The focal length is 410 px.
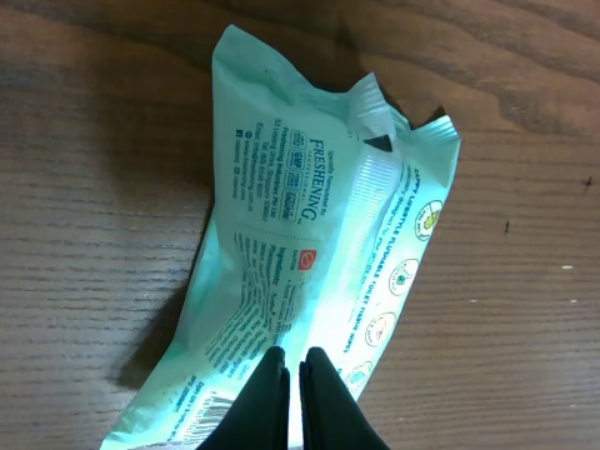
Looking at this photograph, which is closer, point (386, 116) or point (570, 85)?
point (386, 116)

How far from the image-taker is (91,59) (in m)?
0.11

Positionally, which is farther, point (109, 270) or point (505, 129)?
point (505, 129)

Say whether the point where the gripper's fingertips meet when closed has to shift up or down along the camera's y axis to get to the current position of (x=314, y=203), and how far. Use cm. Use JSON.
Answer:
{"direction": "up", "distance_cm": 3.9}

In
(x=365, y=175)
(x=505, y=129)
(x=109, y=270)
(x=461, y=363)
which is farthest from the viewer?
(x=461, y=363)

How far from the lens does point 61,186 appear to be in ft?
0.38

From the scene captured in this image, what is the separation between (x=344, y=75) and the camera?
127mm

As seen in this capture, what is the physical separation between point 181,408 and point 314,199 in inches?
2.69

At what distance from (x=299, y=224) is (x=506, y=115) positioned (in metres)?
0.10

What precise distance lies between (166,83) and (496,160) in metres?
0.12

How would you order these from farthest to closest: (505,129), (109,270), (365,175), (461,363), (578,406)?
(578,406)
(461,363)
(505,129)
(109,270)
(365,175)

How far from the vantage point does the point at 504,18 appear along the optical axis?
135mm

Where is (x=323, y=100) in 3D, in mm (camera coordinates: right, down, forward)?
(6, -34, 110)

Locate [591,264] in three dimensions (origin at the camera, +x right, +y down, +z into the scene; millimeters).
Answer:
(125, 17, 175)

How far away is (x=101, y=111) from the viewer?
0.11 metres

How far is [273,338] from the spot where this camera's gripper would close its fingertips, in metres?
0.01

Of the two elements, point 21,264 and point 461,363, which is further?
point 461,363

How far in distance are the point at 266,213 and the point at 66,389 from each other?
0.10m

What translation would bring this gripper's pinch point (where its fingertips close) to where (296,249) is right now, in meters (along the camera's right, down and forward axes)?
(0.002, -0.028, 0.004)

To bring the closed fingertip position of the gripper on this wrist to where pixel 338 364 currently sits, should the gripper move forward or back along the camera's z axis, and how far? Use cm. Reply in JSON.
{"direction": "forward", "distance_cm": 2.6}

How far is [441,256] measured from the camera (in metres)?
0.15

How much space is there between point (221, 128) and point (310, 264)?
4.0cm

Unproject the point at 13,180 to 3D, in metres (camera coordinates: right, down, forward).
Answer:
(-0.081, -0.012, 0.111)

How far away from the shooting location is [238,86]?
9.4 centimetres

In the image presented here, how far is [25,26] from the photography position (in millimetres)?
103

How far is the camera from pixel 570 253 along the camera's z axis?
0.17 m

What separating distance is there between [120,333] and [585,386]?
8.27 inches
